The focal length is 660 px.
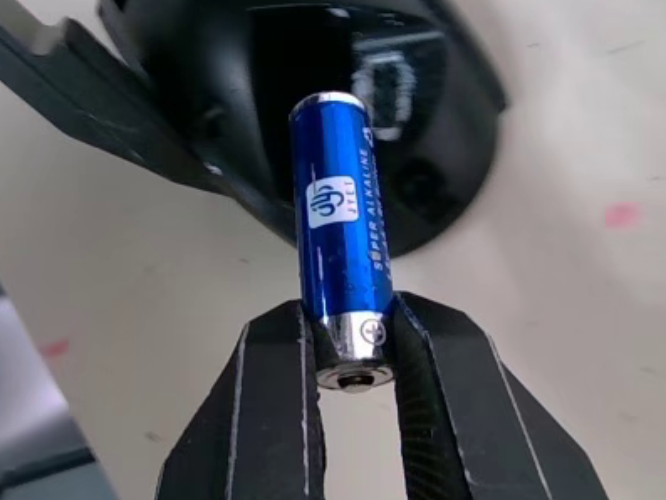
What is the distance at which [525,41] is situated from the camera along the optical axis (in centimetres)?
14.4

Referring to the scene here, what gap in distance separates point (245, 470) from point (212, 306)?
8.9 centimetres

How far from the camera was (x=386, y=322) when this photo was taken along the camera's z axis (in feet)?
0.311

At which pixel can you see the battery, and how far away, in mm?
(343, 232), 99 mm

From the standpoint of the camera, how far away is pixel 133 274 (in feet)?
0.511

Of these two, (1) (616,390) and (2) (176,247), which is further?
(2) (176,247)

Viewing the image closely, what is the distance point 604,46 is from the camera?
139 mm

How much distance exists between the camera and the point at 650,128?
132mm

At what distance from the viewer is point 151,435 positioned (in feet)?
0.477

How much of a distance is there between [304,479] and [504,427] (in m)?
0.021

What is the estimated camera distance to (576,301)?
12.9 centimetres

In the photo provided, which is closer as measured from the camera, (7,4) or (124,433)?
(7,4)

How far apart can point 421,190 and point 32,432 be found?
290 mm

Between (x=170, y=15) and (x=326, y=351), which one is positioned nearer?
(x=326, y=351)

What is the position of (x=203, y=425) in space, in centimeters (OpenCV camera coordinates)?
(-1.4, 1.9, 6.8)

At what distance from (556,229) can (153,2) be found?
0.315 feet

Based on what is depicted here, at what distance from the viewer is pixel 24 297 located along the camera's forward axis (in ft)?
0.535

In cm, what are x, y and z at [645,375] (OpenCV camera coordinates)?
(5.7, 2.3, 12.3)
